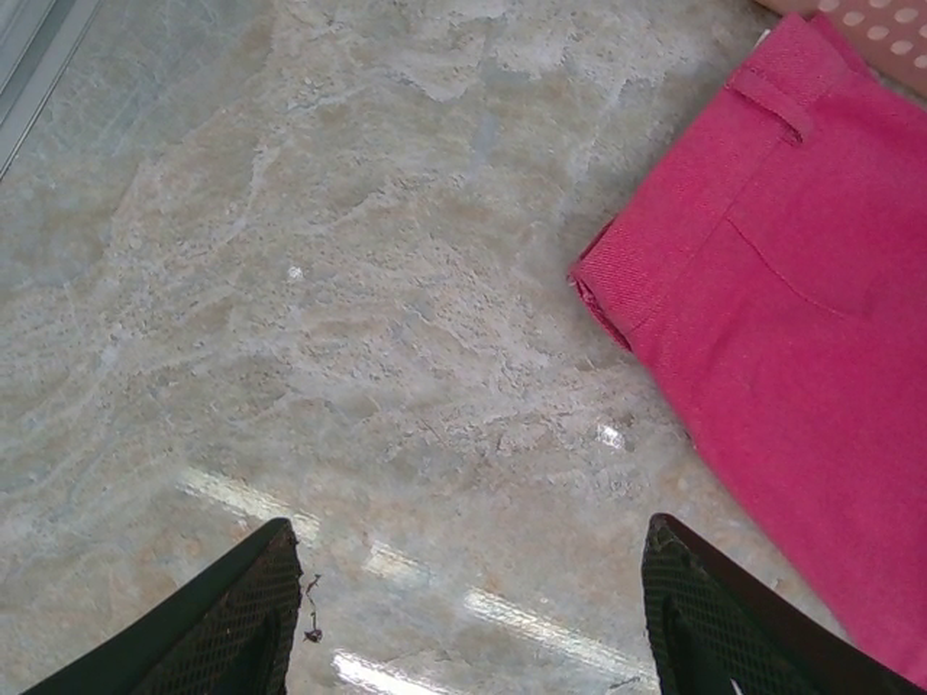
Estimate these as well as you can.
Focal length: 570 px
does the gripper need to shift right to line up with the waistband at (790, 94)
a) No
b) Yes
b
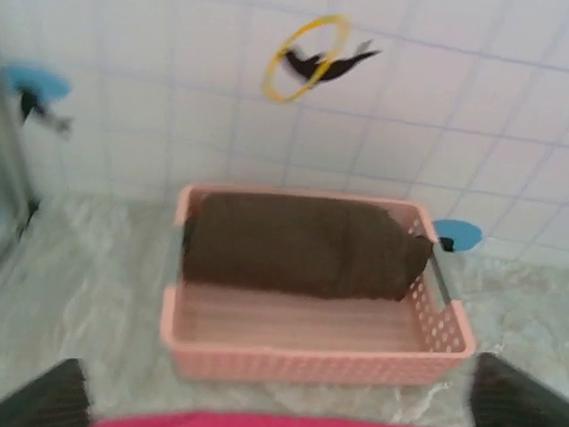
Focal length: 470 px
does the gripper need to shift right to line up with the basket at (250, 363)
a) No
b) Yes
a
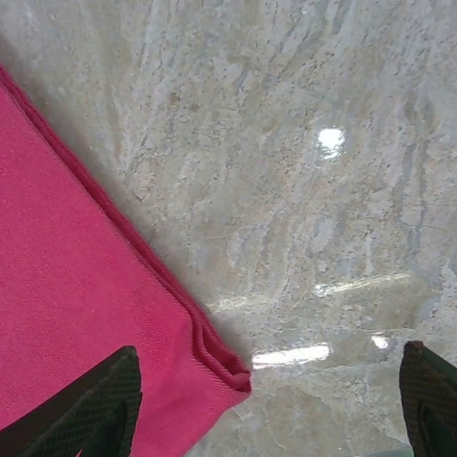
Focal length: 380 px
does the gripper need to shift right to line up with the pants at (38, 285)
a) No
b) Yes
a
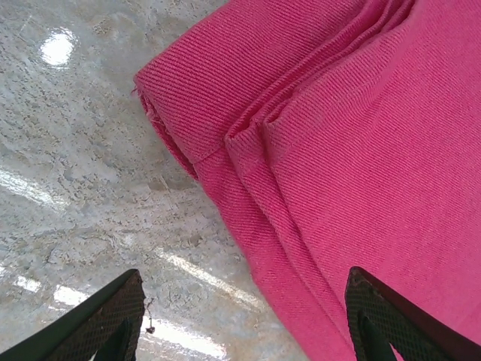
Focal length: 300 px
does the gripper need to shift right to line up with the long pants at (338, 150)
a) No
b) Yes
b
